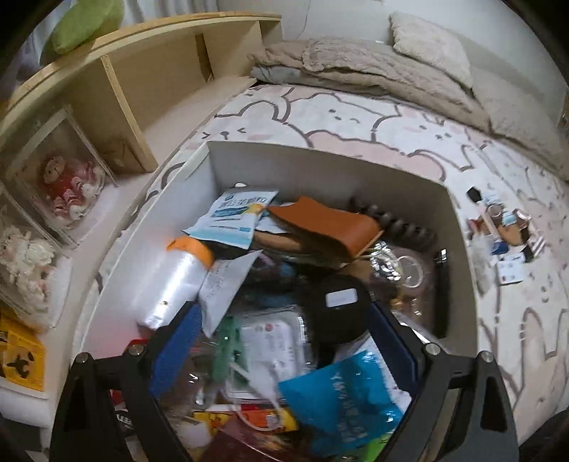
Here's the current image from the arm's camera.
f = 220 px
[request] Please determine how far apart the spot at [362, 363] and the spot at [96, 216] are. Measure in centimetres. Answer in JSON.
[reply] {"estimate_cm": 43.9}
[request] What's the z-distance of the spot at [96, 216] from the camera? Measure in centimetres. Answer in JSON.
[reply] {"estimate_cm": 28.6}
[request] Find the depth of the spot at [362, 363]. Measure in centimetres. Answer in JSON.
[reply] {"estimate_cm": 11.2}
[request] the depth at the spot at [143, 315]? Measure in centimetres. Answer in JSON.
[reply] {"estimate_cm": 13.6}
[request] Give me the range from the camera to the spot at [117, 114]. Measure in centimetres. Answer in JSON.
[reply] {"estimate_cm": 22.6}
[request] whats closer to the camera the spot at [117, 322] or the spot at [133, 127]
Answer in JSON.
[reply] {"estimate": "spot at [117, 322]"}
